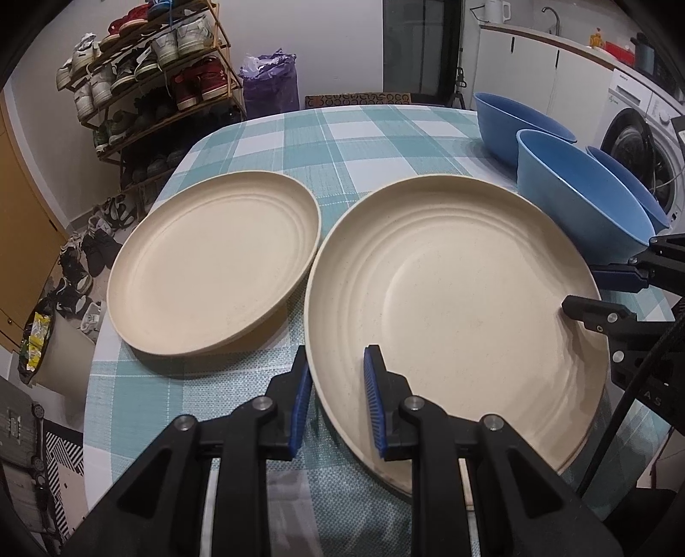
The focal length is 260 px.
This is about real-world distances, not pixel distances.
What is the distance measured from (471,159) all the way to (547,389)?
30.8cm

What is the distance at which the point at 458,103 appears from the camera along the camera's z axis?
1507mm

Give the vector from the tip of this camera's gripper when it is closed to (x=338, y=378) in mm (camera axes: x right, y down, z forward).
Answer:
(-1, 10, -9)

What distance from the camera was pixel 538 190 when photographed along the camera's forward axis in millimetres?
148

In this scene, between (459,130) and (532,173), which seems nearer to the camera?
(532,173)

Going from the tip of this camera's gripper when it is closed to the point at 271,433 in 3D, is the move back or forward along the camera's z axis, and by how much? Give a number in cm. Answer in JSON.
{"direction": "back", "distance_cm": 6.4}

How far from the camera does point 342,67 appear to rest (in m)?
0.863

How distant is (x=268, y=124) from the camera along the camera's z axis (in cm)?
40.8

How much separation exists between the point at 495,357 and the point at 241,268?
0.189 metres

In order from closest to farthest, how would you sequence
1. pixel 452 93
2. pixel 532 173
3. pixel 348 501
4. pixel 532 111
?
pixel 348 501 < pixel 532 173 < pixel 532 111 < pixel 452 93

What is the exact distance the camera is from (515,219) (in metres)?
0.163

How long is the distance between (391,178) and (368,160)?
0.050 meters

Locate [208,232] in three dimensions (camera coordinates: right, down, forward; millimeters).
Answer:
(-123, -48, 219)

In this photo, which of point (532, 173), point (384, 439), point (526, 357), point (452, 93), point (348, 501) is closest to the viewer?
point (384, 439)

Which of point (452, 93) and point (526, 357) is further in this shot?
point (452, 93)

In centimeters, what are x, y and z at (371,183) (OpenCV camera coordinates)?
(3.2, -10.7, 26.1)

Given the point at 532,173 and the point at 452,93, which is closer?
the point at 532,173

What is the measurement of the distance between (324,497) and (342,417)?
0.179 feet

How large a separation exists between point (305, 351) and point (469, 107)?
2292 mm

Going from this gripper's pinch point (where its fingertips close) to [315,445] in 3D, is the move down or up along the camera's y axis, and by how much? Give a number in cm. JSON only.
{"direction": "down", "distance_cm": 5.2}

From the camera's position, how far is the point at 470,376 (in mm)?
127

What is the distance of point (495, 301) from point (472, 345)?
37mm

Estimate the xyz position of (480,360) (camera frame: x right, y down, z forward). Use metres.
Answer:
(0.080, 0.043, 0.131)

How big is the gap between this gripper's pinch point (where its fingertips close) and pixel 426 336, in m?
0.050

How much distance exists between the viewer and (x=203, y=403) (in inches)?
5.32

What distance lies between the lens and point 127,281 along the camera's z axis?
178 mm

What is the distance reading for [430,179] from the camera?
0.165 meters
